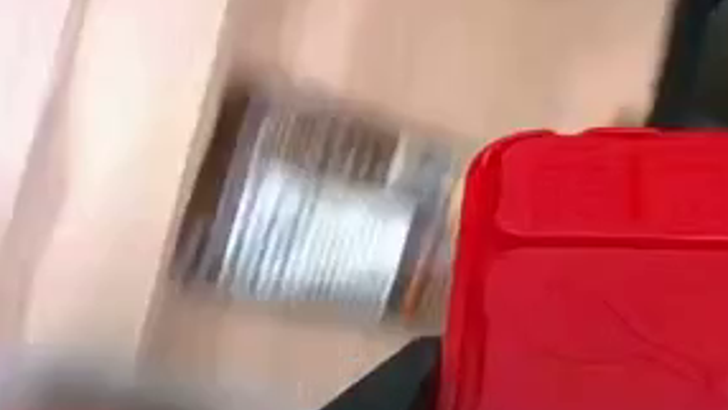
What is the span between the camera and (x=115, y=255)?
0.308m

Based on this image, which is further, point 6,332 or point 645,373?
point 6,332

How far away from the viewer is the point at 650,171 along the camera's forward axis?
0.338 feet

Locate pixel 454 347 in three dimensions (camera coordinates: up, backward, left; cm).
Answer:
(-1.6, -9.1, -1.0)

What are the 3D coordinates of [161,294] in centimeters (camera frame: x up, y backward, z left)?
(-3.2, -31.1, 6.9)

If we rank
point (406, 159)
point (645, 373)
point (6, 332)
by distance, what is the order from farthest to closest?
point (406, 159)
point (6, 332)
point (645, 373)

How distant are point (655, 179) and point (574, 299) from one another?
0.022 metres

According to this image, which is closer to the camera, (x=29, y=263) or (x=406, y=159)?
(x=29, y=263)

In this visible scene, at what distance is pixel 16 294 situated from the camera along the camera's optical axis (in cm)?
29.9

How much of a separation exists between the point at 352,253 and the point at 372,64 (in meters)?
0.074

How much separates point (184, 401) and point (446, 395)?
0.242m

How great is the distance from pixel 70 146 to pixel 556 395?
25.3cm

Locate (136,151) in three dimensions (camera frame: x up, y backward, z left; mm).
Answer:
(18, -310, 76)

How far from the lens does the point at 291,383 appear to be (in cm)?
32.2

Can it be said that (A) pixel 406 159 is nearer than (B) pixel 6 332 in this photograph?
No

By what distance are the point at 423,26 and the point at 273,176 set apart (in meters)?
0.085

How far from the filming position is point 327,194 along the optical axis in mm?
321

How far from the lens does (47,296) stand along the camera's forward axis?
0.302 metres

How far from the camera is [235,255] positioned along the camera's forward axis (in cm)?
31.6

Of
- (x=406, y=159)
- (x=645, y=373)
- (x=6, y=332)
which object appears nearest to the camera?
(x=645, y=373)

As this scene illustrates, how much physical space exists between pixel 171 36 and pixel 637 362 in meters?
0.260

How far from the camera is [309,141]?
0.321 m

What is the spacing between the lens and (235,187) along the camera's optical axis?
1.036ft
